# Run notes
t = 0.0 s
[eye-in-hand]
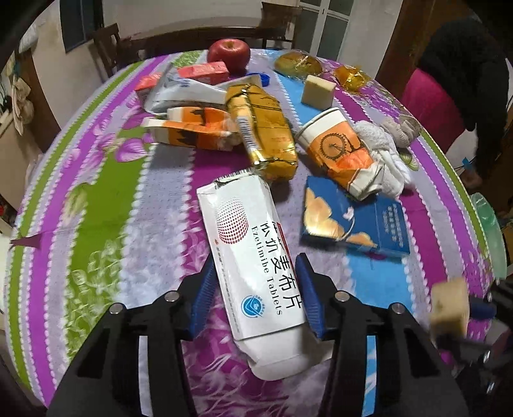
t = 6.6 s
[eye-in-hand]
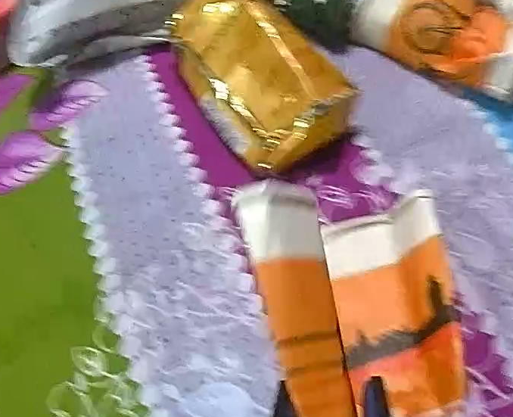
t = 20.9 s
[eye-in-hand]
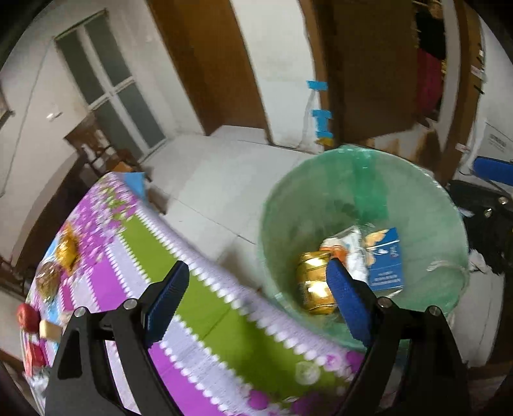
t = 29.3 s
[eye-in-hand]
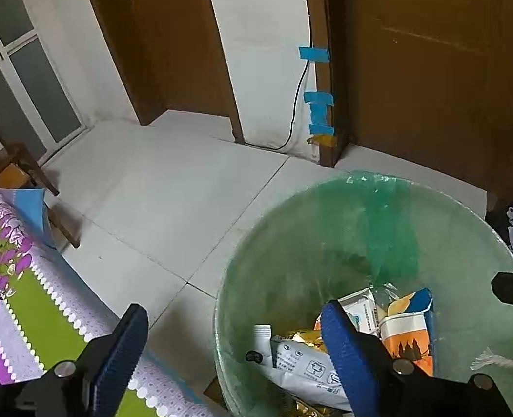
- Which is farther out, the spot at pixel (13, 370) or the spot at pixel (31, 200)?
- The more distant is the spot at pixel (31, 200).
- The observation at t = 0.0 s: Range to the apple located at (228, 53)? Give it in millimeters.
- About 248 mm from the camera.
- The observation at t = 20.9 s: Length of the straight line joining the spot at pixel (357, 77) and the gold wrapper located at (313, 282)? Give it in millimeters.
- It comes to 1283 mm.
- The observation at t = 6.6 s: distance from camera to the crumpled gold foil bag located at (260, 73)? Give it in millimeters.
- Estimated at 175 mm.
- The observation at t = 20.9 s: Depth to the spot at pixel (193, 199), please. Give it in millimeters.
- Approximately 1436 mm.
